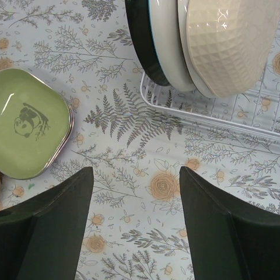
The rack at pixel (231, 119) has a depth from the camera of 35.2 cm.
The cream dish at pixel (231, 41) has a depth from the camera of 19.7 cm.
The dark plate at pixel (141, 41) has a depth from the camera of 21.6 cm.
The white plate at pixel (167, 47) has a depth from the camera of 21.4 cm.
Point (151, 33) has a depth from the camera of 20.9 cm.
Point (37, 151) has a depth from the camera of 35.9 cm.
